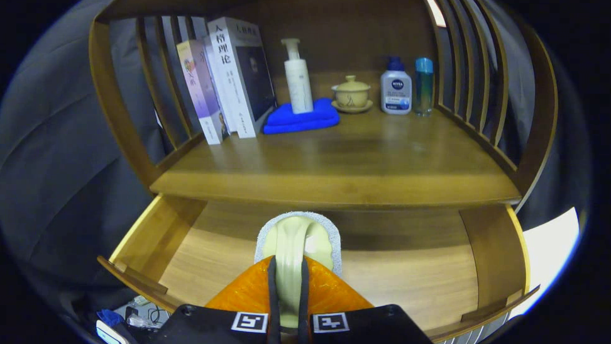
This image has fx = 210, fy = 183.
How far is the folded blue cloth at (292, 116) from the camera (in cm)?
36.8
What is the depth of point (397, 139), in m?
0.271
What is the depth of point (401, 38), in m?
0.295
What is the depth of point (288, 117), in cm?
35.0
